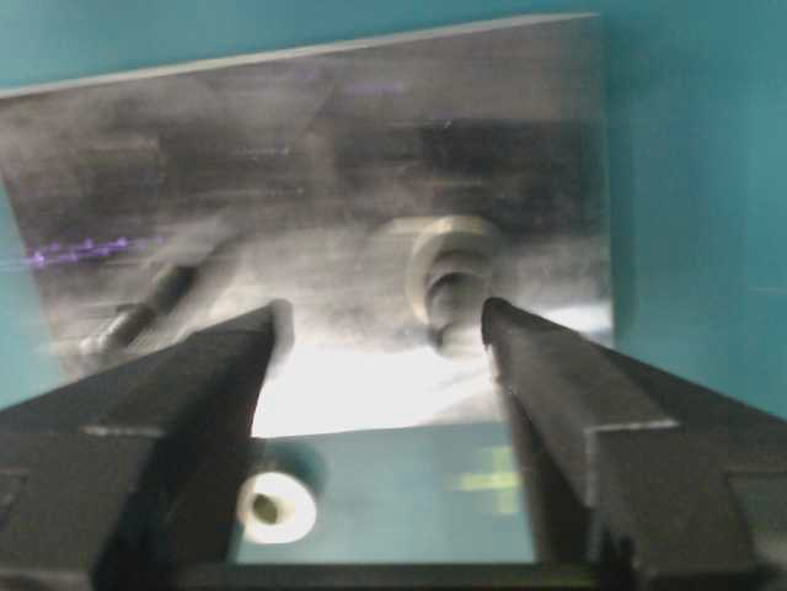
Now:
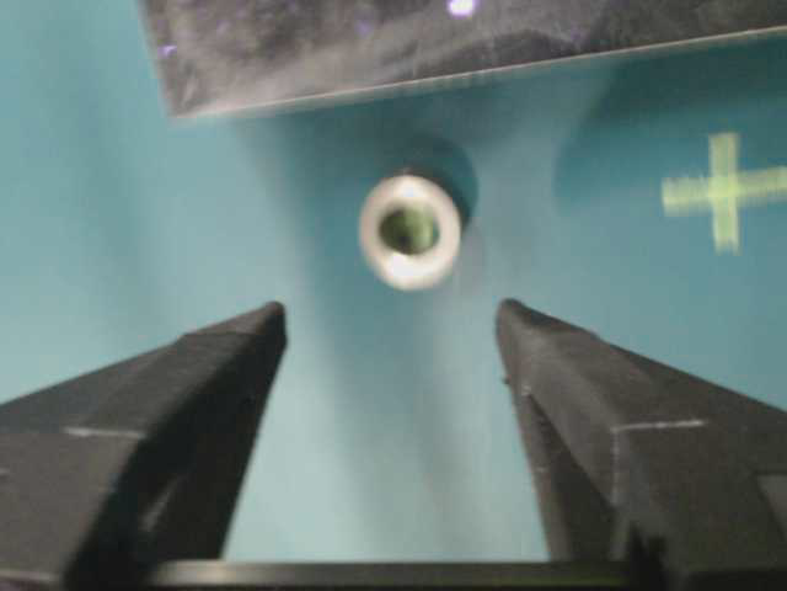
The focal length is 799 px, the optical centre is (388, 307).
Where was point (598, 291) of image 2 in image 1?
[418, 543]
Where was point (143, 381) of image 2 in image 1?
on the gripper
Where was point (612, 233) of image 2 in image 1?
[427, 506]
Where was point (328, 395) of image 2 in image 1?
out of view
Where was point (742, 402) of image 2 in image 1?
on the gripper
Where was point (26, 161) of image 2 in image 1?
out of view
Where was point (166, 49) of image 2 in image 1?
hidden
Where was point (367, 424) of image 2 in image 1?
out of view
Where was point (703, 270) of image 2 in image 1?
[493, 532]
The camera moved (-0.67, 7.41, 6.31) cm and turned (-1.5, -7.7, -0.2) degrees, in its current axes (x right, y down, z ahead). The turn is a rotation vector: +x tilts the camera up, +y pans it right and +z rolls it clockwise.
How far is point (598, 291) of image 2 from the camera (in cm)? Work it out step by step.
Match in image 1: (418, 543)
Lens distortion: small
Corrected for the turn = (418, 543) rotated by (1.5, 7.7, 0.2) degrees = (525, 524)
Disparity in y = 524 - 291 = 233 px
Pixels from centre = 524 - 307 = 217 px
Depth = (focal length * move down - pixels from centre * move ahead) / disparity = (799 * 7.41 - 217 * 6.31) / 233 = (5920.59 - 1369.27) / 233 = 4551.32 / 233 = 19.5 cm
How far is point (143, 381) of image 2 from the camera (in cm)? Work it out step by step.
Match in image 1: it moves with the camera, so can't triangulate
Estimated depth: about 10.3 cm
